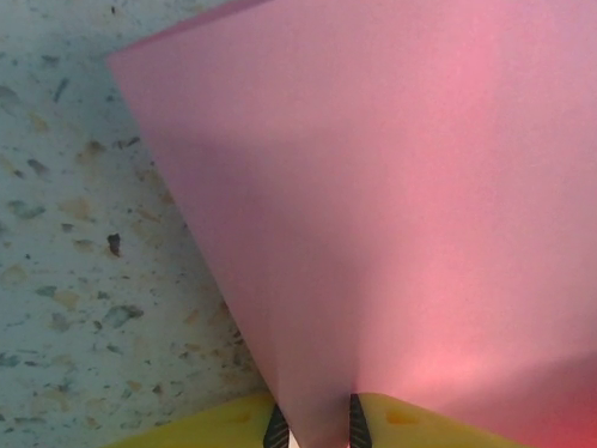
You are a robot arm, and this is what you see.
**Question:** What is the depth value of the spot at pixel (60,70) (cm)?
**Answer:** 6.6 cm.

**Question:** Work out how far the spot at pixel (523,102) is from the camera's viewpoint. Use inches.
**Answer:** 3.8 in.

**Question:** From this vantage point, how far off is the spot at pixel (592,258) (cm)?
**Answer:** 11.7 cm.

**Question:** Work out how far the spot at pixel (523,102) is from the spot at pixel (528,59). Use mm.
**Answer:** 8 mm.

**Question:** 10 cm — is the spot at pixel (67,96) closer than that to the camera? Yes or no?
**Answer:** Yes.

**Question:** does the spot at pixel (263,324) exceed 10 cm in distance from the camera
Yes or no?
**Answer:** No.

